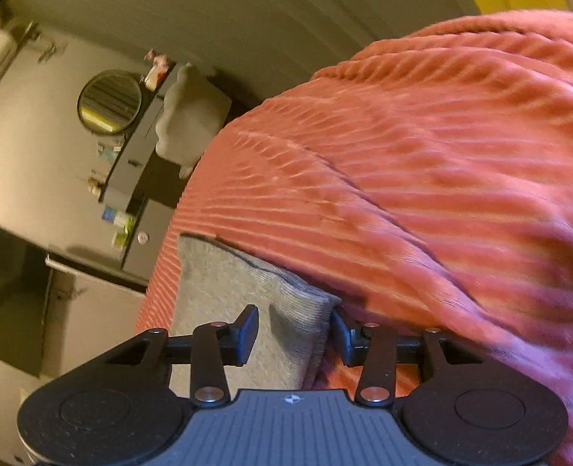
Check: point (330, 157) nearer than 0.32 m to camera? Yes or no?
Yes
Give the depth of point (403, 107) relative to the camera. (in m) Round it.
0.18
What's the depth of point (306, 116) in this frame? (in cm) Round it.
29
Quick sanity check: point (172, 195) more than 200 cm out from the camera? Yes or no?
No
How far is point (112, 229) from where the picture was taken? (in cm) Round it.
150
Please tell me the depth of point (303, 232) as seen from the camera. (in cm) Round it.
21
